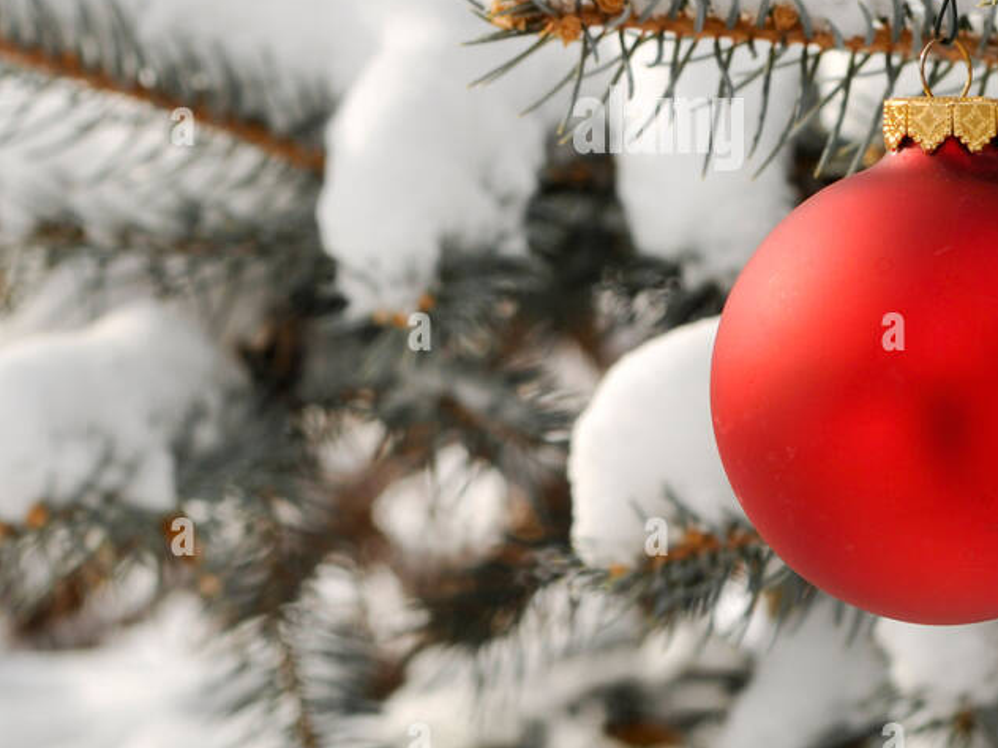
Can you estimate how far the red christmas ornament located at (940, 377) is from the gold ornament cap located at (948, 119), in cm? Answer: Roughly 4.4 cm.
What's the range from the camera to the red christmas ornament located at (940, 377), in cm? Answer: Roughly 30.9 cm.
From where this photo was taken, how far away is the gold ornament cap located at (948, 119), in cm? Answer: Roughly 33.2 cm.
